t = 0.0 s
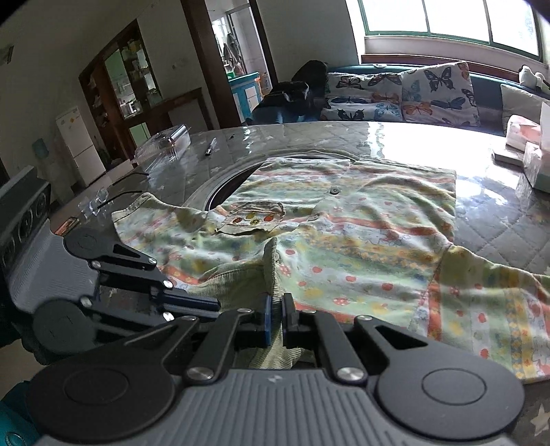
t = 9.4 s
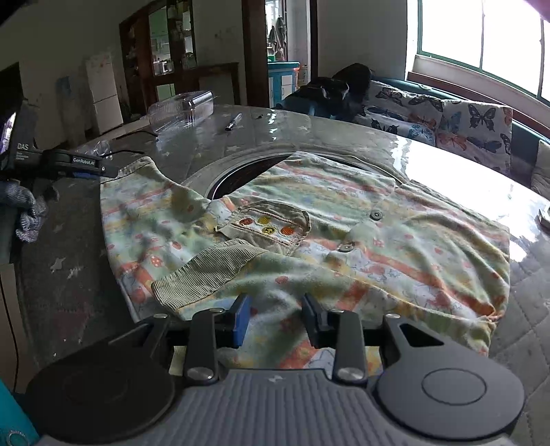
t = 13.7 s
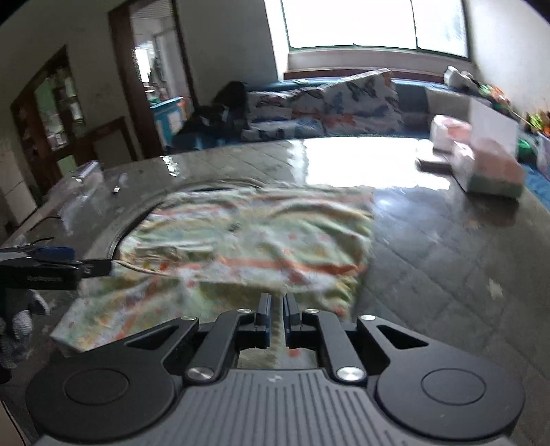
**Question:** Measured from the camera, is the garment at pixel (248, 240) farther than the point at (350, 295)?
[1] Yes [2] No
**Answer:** 1

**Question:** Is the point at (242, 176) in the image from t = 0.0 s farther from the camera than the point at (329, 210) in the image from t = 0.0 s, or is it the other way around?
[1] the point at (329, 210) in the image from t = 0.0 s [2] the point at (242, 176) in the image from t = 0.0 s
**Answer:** 2

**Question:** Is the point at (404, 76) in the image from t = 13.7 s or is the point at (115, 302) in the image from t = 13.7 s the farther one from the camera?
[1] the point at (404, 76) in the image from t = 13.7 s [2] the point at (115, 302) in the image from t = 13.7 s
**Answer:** 1

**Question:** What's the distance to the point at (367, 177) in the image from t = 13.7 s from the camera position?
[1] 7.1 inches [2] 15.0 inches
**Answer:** 2

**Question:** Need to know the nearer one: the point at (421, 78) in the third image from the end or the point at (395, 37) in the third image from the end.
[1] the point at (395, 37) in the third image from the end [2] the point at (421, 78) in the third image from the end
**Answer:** 2

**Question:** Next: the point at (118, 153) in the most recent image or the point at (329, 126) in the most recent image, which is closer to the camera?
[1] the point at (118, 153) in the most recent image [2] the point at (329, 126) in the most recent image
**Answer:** 2

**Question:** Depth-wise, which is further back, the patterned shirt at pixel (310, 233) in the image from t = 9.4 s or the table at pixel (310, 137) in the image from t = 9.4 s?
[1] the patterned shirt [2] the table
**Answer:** 2

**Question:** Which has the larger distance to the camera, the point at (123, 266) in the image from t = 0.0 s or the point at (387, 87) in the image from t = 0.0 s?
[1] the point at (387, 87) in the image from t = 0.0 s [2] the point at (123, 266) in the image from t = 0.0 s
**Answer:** 1

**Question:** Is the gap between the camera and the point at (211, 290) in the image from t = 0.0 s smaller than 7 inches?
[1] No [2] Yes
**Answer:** 1

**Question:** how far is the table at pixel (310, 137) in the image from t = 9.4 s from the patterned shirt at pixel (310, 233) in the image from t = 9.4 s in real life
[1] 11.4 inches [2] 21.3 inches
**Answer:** 1

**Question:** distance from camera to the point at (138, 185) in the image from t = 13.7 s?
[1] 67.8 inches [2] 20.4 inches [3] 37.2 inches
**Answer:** 2

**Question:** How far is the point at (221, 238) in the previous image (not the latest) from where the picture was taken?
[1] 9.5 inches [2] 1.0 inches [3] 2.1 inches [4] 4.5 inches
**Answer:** 1

